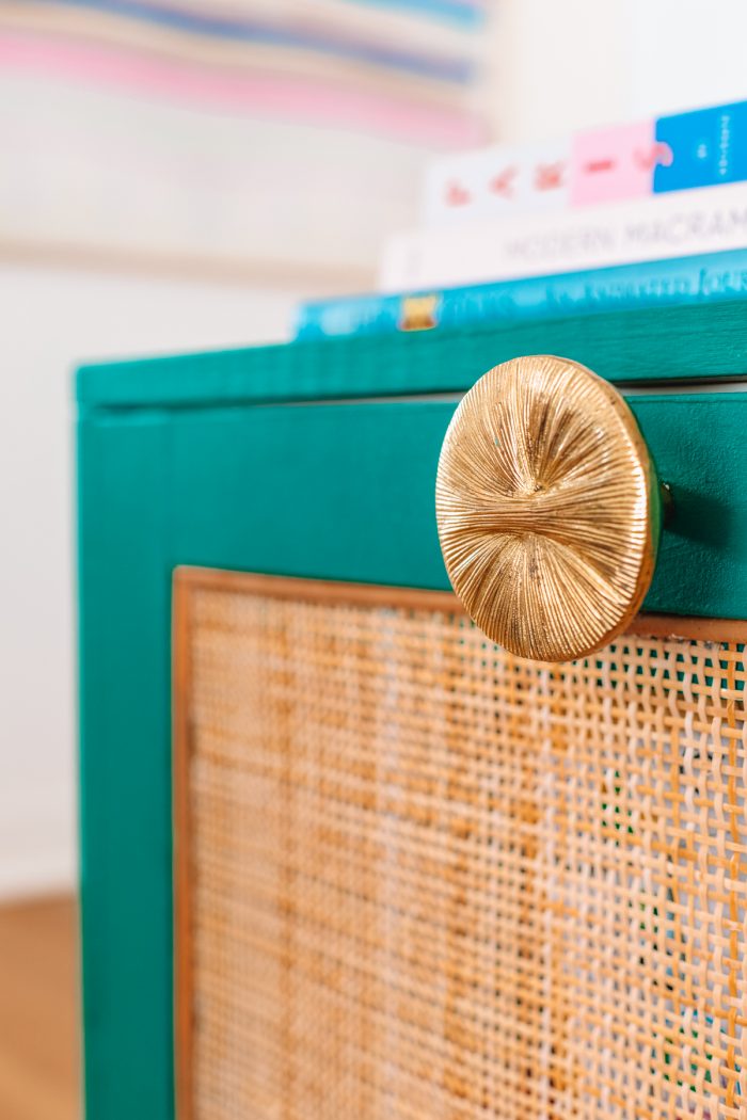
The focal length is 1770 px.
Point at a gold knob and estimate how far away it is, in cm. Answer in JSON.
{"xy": [547, 508], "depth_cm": 29.1}
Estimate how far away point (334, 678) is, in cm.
37.3
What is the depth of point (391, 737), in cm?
36.2
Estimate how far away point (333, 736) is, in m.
0.376
